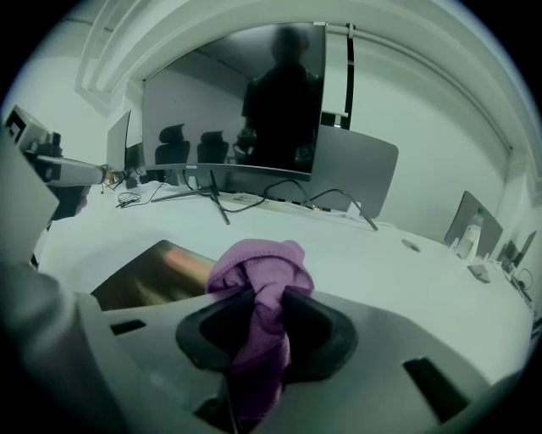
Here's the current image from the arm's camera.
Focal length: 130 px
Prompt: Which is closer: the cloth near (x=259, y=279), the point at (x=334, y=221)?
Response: the cloth near (x=259, y=279)

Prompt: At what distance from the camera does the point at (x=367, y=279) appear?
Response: 15.9 centimetres

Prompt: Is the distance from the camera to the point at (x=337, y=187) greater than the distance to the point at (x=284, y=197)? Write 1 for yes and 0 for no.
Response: 0

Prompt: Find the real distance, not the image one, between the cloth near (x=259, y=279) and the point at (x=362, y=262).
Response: 20.0 centimetres

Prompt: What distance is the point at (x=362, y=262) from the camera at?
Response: 19.4 centimetres

